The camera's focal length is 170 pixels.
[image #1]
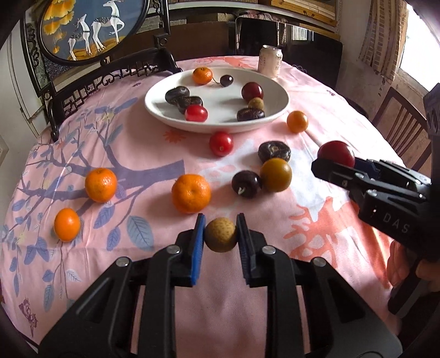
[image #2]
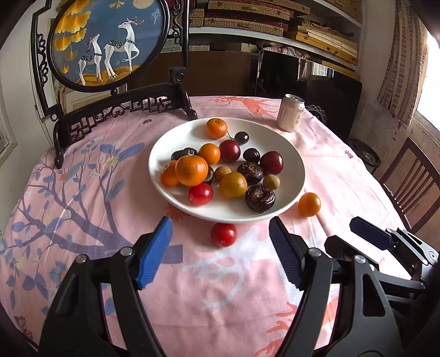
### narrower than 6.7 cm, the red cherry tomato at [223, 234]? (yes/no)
yes

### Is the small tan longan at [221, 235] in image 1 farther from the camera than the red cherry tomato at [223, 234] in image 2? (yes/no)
no

